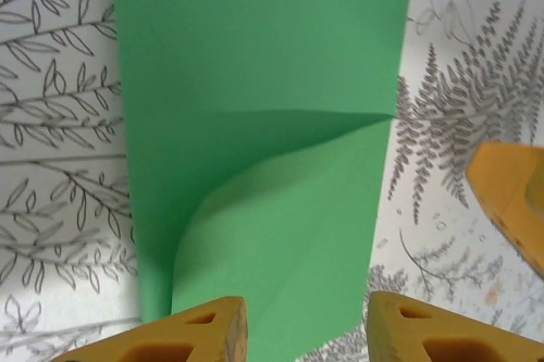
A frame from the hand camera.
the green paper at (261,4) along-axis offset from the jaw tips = 0.045 metres.
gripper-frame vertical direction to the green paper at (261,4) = Up.
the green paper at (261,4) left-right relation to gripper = Left.
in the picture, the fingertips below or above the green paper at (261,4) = Below.
